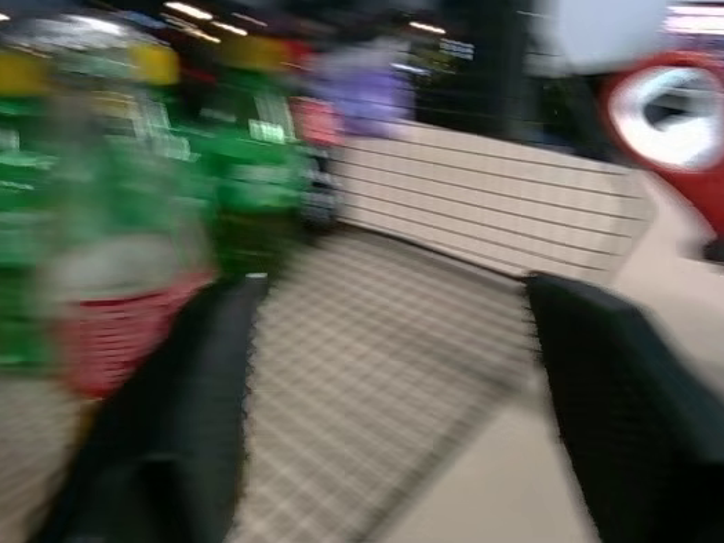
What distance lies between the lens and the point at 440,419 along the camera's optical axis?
0.829ft

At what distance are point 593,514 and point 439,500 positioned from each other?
147 mm

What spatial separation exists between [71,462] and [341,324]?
256 millimetres

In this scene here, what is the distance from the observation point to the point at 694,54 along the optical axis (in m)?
0.199

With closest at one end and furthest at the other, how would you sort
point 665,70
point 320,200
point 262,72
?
point 665,70, point 262,72, point 320,200

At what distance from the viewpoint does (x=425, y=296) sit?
349 millimetres

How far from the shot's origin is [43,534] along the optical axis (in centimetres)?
5.8

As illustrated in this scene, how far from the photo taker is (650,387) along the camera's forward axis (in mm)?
68

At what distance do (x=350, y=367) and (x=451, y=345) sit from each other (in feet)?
0.193

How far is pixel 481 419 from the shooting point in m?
0.253

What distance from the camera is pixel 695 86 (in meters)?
0.202

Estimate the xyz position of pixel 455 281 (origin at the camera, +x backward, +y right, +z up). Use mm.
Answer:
(-369, 63, -7)

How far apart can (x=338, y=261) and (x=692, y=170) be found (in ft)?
0.770

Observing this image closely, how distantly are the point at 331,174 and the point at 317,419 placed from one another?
0.203m

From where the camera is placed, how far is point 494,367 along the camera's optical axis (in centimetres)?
28.6

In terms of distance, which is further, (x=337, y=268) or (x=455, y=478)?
(x=337, y=268)

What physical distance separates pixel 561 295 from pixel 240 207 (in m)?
0.254

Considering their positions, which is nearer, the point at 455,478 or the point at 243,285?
the point at 243,285

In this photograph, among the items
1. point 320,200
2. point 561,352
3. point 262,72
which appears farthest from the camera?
point 320,200

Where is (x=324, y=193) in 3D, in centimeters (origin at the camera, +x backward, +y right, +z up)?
(-39.4, -2.7, 5.7)

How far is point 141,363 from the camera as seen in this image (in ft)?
0.235

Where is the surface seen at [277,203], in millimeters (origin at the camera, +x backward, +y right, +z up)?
(-323, -50, 41)

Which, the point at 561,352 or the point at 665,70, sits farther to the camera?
the point at 665,70
